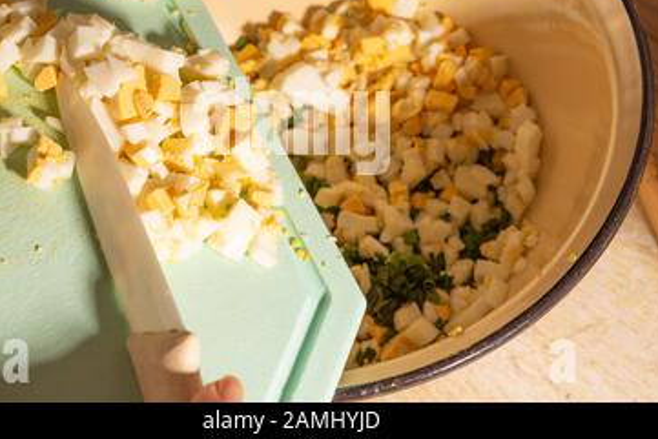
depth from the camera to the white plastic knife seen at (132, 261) Approximately 0.560 m.
